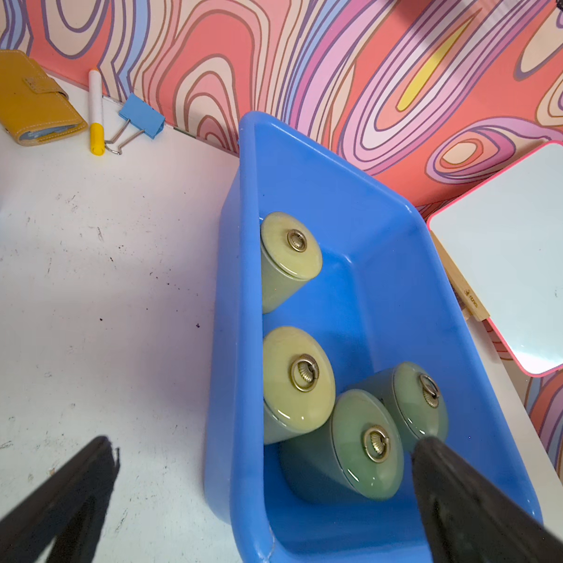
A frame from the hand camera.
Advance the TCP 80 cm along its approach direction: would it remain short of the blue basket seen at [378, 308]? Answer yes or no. No.
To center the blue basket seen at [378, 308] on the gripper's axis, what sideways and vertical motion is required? Right 17.7 cm and down 16.8 cm.
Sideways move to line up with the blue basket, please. Right 17.7 cm.
